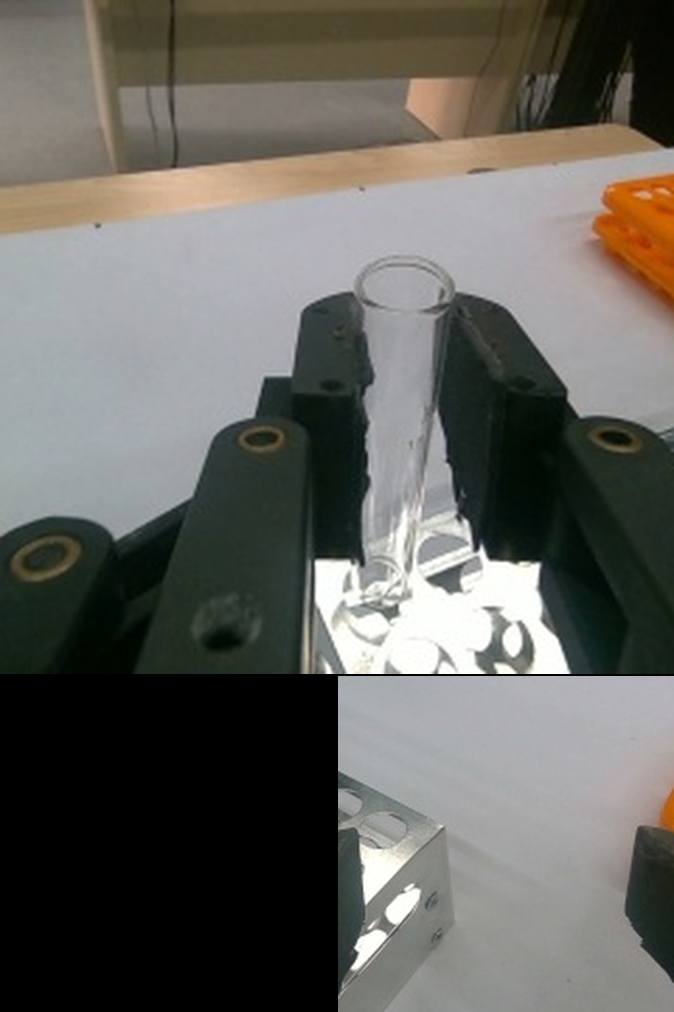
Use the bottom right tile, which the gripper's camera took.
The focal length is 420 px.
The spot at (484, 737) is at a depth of 311 millimetres.
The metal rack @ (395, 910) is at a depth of 159 millimetres.
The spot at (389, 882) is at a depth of 142 millimetres.
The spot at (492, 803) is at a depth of 268 millimetres.
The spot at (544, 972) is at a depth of 199 millimetres.
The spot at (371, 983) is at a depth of 162 millimetres.
